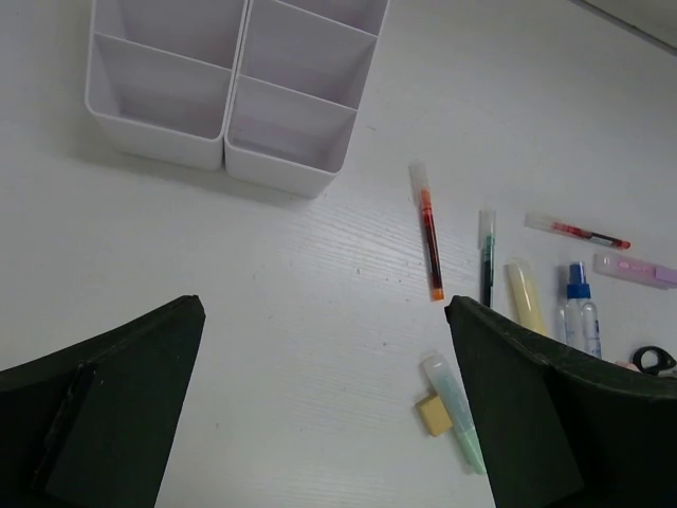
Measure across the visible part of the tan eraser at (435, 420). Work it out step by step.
Actual size ≈ 3.6 cm
Edge pixels: (424, 398), (442, 433)
Size in pixels = sqrt((442 - 424)^2 + (433 - 398)^2) = 39 px
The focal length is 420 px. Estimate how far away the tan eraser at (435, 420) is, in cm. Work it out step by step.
Distance from the camera = focal length * actual size / size in pixels = 420 * 3.6 / 39 = 38.8 cm
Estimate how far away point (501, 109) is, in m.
0.47
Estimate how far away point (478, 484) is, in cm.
39.9
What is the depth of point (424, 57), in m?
0.45
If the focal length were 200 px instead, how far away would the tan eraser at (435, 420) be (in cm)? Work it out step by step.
Distance from the camera = focal length * actual size / size in pixels = 200 * 3.6 / 39 = 18.5 cm
